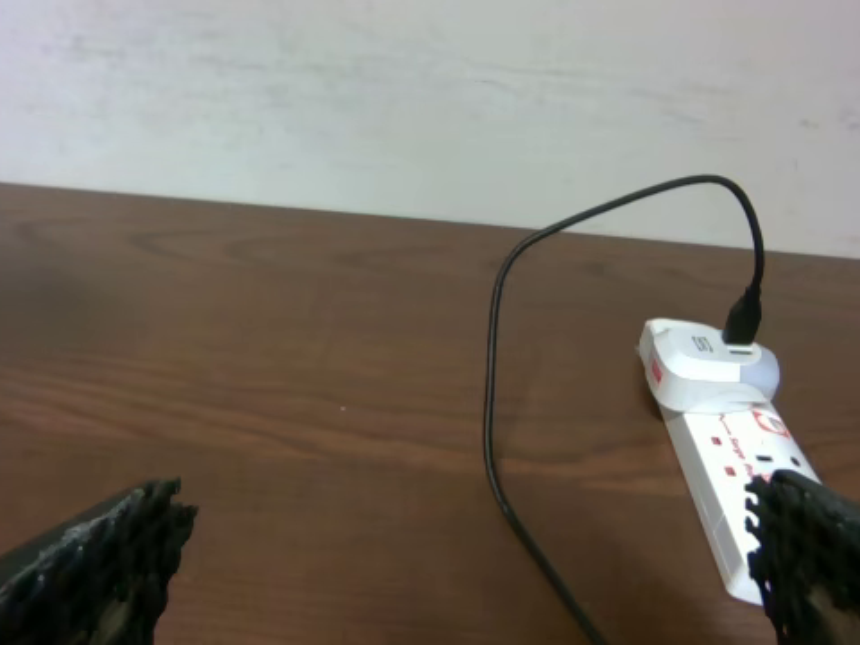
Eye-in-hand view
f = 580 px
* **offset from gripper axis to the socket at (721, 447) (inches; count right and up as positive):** +5.5, -4.6
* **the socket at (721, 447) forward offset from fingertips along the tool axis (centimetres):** 17.9
